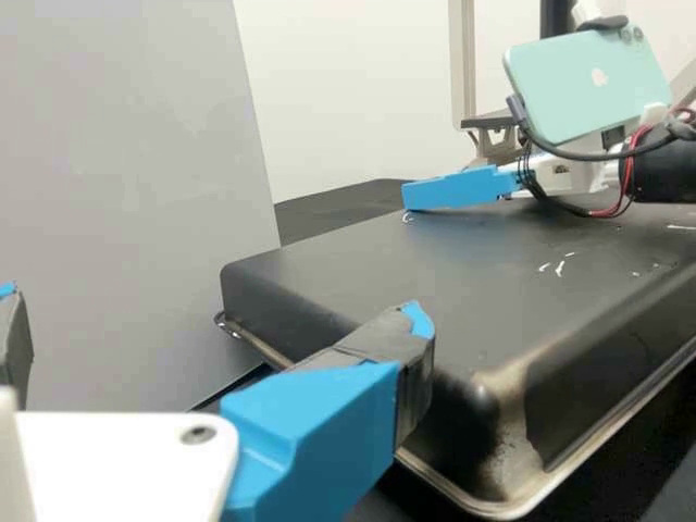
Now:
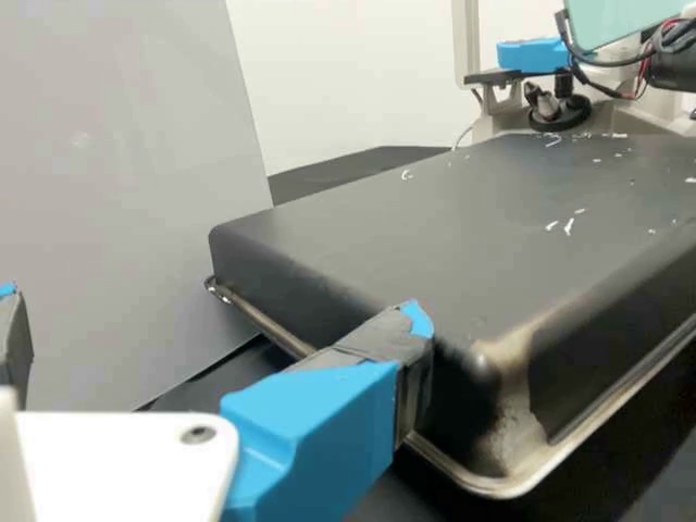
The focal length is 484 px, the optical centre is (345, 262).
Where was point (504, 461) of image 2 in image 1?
[503, 486]
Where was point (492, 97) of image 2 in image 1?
[487, 140]
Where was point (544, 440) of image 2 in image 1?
[540, 467]
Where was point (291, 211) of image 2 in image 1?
[300, 251]
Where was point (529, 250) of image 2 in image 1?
[523, 290]
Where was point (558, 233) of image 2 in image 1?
[550, 274]
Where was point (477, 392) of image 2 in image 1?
[477, 419]
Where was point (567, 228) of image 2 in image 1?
[558, 270]
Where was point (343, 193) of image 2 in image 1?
[347, 234]
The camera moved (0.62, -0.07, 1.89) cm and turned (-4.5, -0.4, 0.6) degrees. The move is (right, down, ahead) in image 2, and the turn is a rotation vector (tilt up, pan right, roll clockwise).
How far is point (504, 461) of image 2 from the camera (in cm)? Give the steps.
Match in image 1: (503, 486)
Lens distortion: small
Corrected for the turn = (503, 486) rotated by (4.5, 0.4, -0.6) degrees = (504, 440)
Disparity in y = 440 - 461 = -21 px
Pixels from centre = 440 - 262 = 178 px
Depth = (focal length * move down - pixels from centre * move ahead) / disparity = (484 * (-0.07) - 178 * 1.89) / (-21) = (-33.88 - 336.42) / (-21) = -370.3 / (-21) = 17.6 cm
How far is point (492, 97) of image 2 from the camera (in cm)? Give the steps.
Match in image 1: (487, 140)
Lens distortion: small
Corrected for the turn = (487, 140) rotated by (4.5, 0.4, -0.6) degrees = (493, 97)
Disparity in x = 493 - 492 = 1 px, too small to triangulate
Estimated depth ~ 69.6 cm
